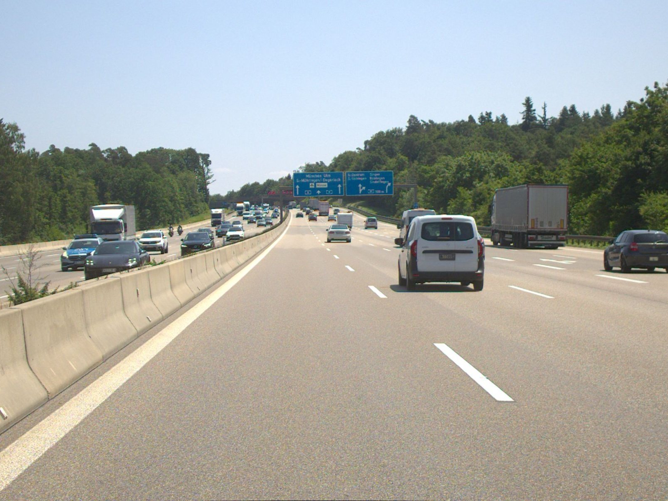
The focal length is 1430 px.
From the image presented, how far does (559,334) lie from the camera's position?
1999 centimetres

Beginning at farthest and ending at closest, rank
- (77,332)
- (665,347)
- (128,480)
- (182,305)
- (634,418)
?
1. (182,305)
2. (665,347)
3. (77,332)
4. (634,418)
5. (128,480)

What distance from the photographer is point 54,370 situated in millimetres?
12678

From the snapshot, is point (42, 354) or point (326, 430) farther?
point (42, 354)

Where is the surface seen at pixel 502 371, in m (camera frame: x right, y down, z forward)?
(1.77, 1.27, 15.14)

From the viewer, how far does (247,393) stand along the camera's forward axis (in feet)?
42.6

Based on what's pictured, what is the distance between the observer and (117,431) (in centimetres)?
1063

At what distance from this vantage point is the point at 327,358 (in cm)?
1647

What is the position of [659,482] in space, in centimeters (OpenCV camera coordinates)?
(197, 139, 868)

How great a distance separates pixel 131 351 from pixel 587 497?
31.8 feet

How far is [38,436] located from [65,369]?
286 centimetres

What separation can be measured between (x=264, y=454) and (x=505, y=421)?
2.45 metres

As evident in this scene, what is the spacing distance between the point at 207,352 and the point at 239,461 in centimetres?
794

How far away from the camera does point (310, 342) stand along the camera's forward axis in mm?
18527

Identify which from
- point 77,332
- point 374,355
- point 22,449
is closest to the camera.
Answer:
point 22,449

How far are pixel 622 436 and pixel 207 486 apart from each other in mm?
3544

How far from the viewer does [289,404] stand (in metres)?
12.3

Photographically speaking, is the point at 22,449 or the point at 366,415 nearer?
the point at 22,449

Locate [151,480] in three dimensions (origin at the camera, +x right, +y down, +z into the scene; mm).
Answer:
(-1084, 1358, 8481)

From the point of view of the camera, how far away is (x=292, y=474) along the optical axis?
8769mm

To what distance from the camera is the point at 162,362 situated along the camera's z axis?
1590cm

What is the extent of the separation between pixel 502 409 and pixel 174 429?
2894 mm

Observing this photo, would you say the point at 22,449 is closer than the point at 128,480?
No
